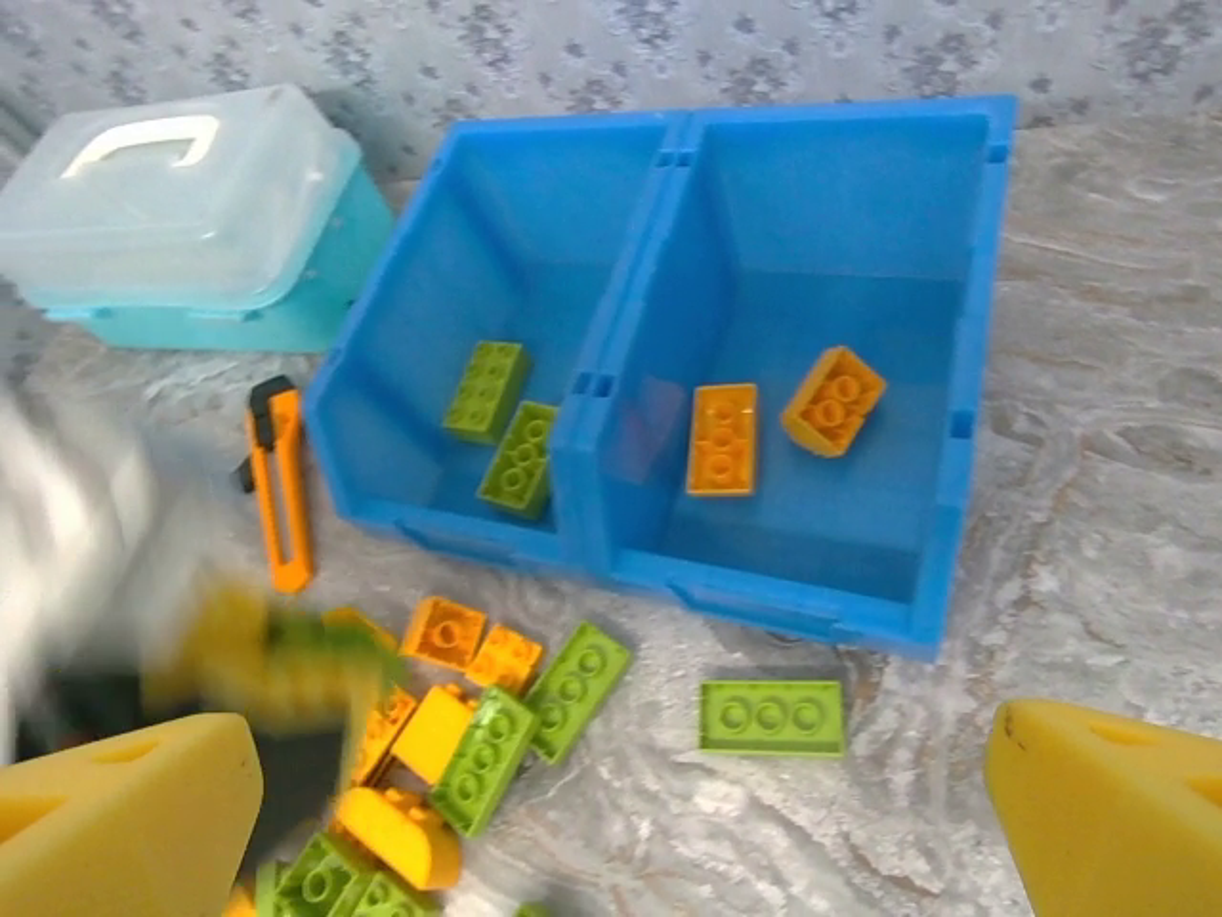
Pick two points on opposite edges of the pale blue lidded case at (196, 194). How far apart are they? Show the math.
Actual size ≈ 18.1 cm
Edge pixels: (196, 98), (196, 348)
Apparent size = 348 - 98 = 250 px
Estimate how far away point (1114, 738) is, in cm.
7.8
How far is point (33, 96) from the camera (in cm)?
65.5
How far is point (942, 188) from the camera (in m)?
0.37
